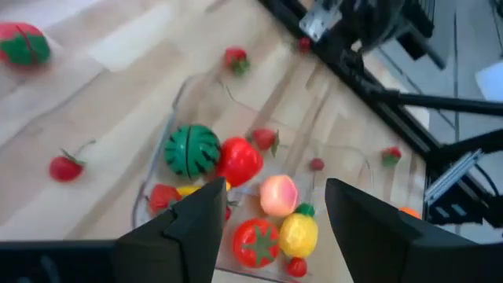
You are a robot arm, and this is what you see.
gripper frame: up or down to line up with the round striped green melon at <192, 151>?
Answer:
You'd move down.
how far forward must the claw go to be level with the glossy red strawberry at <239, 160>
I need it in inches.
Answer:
Estimated 6.8 in.
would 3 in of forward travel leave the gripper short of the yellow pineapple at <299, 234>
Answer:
Yes.
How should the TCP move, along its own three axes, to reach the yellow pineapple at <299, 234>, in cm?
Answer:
The hand-frame displacement from the fingertips to the yellow pineapple at <299, 234> is 4.5 cm to the right, 15.6 cm down and 15.8 cm forward.
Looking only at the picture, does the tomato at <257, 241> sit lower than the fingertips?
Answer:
Yes.
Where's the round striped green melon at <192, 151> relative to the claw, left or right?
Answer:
My answer: left.
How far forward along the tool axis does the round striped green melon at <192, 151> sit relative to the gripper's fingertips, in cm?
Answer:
Roughly 14.8 cm ahead of the tips.
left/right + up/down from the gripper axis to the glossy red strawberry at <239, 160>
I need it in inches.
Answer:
It's 1.1 in to the left and 2.5 in down.
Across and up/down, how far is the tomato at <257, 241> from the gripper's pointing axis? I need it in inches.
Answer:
To line the gripper up with the tomato at <257, 241> in its own frame, it should move 0.3 in to the left and 5.4 in down.
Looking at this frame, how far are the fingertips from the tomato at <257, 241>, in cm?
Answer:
About 18.6 cm from the tomato at <257, 241>.
